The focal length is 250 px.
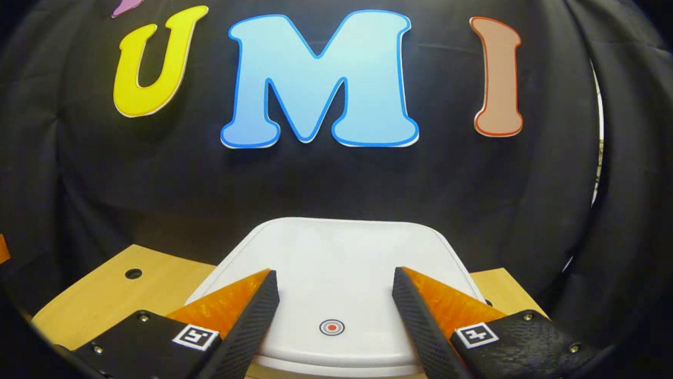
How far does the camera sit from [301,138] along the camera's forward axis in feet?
1.331

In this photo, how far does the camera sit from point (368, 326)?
12.5cm

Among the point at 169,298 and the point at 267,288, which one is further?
the point at 169,298

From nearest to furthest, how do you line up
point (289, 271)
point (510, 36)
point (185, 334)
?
1. point (185, 334)
2. point (289, 271)
3. point (510, 36)

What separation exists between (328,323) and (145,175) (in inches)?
22.86

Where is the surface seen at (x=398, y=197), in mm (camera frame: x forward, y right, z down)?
(451, 116, 18)

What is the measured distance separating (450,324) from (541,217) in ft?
1.973

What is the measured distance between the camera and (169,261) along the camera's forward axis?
541 millimetres

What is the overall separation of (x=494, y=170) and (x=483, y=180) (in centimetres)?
3.8

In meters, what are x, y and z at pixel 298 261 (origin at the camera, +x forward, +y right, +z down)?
(0.201, -0.032, 0.070)

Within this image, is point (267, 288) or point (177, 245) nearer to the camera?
point (267, 288)

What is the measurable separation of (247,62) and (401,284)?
1.483ft

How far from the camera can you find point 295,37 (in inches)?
14.11

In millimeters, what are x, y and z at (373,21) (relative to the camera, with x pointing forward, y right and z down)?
(346, 69, -345)

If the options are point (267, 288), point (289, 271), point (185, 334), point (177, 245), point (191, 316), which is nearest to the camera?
point (185, 334)

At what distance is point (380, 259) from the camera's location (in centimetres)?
20.6

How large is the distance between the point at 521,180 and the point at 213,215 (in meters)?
0.695

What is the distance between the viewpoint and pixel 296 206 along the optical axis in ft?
1.510

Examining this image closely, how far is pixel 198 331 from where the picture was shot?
0.220ft

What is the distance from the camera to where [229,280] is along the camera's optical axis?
16.7 centimetres

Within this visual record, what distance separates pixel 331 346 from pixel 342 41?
464 millimetres

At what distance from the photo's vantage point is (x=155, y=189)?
1.553ft

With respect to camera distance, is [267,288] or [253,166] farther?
[253,166]
